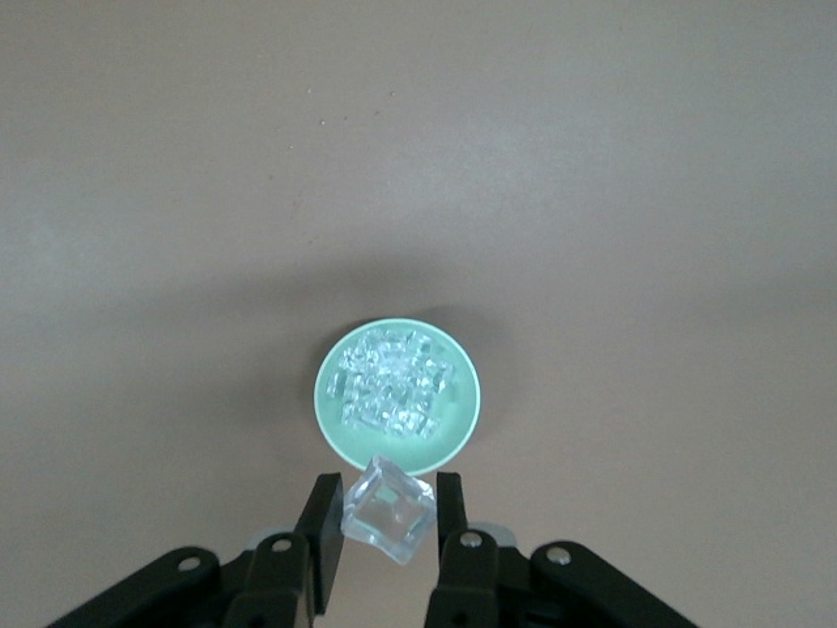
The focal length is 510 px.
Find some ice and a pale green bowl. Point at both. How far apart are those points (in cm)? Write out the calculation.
Ice: at (387, 506), depth ≈ 16.9 cm
Pale green bowl: at (416, 454), depth ≈ 44.0 cm
Offset in the image plane ≈ 5.7 cm
Depth offset = 44.0 - 16.9 = 27.1 cm
Total distance = √(offset in the image plane² + depth offset²) = √(5.7² + 27.1²) = 27.7 cm
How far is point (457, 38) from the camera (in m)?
0.412
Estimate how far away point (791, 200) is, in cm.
44.2
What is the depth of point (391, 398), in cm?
44.0
